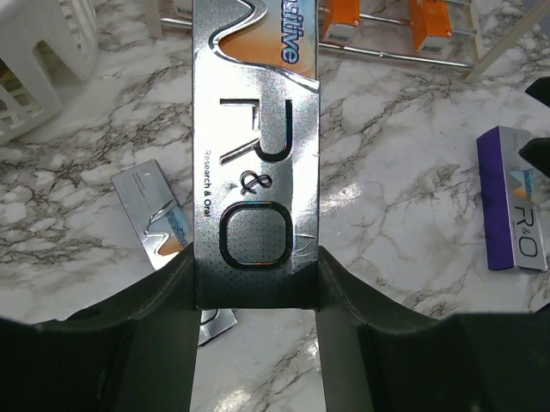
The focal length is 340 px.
Operator: Check whether the distance from the camera to the point at x=111, y=45 is below 300 millimetres.
A) No
B) Yes
Robot: A)
Operator: the point at x=12, y=222 vs the point at x=510, y=227, which is further away
A) the point at x=12, y=222
B) the point at x=510, y=227
Robot: B)
Operator: Is the point at x=272, y=314 more in the foreground than the point at x=461, y=62?
A) Yes
B) No
Robot: A)
Operator: how far away is the point at x=412, y=56 from the camera in this shot
A) 465 millimetres
B) 217 millimetres
C) 995 millimetres
Robot: A)
Operator: The point at x=135, y=51 is how far from the camera?
A) 800 millimetres
B) 416 millimetres
Robot: B)
Operator: Any idea how far the point at x=135, y=51 is from the point at x=12, y=222?
A) 244 millimetres
B) 368 millimetres
C) 161 millimetres
Robot: A)
